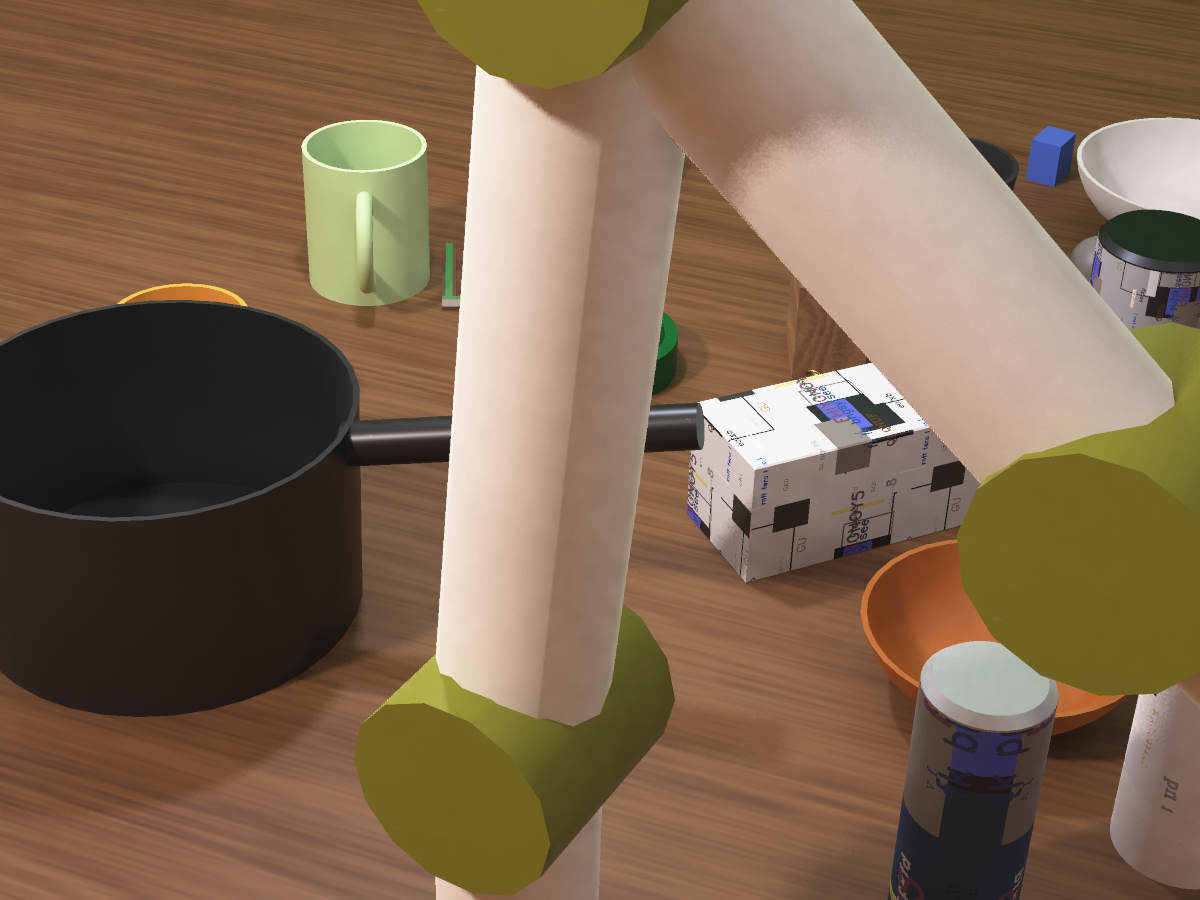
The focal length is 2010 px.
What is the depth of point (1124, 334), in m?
0.553
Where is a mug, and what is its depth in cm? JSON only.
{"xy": [366, 212], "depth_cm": 121.8}
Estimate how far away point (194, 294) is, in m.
1.142
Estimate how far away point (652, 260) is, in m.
0.560
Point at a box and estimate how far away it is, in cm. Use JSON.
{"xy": [820, 473], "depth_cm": 102.7}
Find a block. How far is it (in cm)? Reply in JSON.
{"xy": [1051, 156], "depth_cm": 144.3}
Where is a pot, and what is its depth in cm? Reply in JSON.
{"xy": [183, 446], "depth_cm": 109.0}
